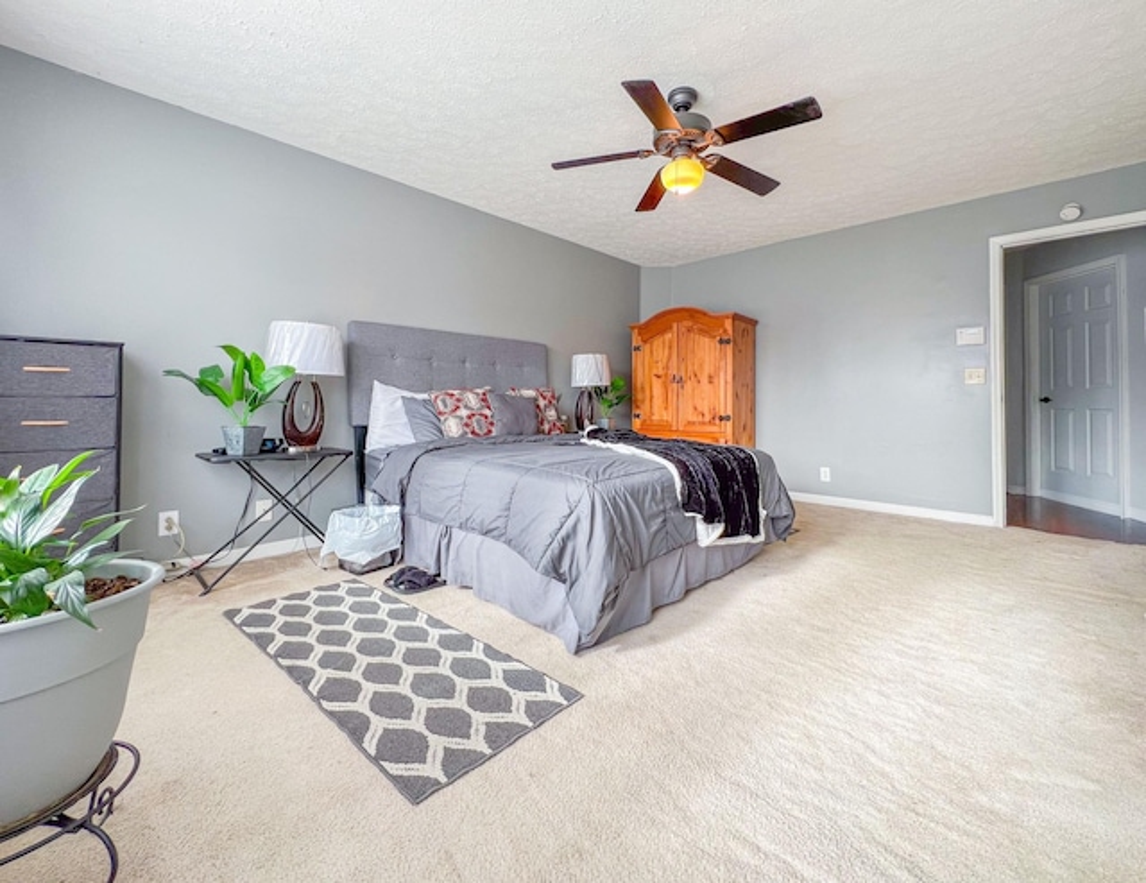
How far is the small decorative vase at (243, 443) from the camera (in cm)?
256.1
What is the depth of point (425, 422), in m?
3.182
